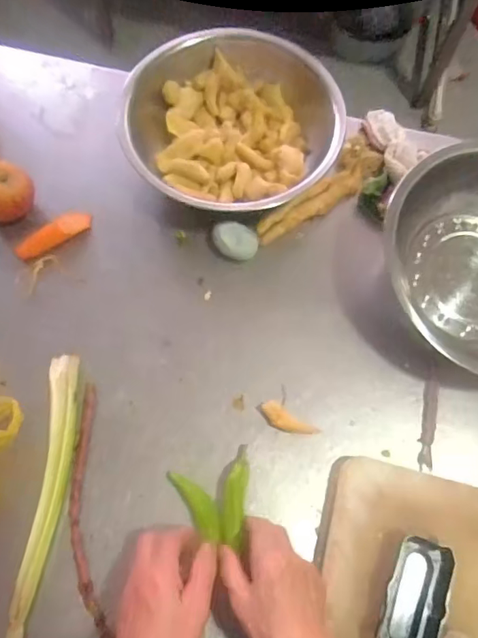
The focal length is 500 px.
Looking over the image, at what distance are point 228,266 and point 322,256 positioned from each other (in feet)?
0.391

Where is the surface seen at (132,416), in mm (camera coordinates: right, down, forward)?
(-120, 110, 561)

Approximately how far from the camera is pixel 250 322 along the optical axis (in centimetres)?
60.1

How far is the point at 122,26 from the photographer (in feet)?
5.763

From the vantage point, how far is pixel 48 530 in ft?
1.665

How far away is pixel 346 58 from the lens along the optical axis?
1.776 m

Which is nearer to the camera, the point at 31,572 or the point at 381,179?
the point at 31,572

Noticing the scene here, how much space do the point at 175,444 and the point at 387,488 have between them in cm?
23.1

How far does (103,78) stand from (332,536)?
68.8 centimetres

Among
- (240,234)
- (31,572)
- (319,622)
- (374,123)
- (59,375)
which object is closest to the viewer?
(319,622)

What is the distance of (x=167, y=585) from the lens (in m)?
0.420

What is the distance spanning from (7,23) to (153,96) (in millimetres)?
1580

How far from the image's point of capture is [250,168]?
2.133 ft

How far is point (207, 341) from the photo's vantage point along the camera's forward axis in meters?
0.595

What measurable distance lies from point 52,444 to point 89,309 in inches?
6.26

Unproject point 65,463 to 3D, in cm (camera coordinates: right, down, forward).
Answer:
(-18.4, 15.4, 53.1)

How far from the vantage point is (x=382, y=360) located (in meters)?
0.595

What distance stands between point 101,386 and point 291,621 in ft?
1.005

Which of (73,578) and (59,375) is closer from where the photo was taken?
(73,578)

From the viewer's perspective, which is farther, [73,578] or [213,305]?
[213,305]

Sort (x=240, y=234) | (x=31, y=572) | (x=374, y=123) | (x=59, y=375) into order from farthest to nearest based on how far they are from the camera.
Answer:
(x=374, y=123) → (x=240, y=234) → (x=59, y=375) → (x=31, y=572)

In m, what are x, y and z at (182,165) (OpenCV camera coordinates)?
(-0.073, -0.198, 0.647)

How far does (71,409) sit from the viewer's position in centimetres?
54.8
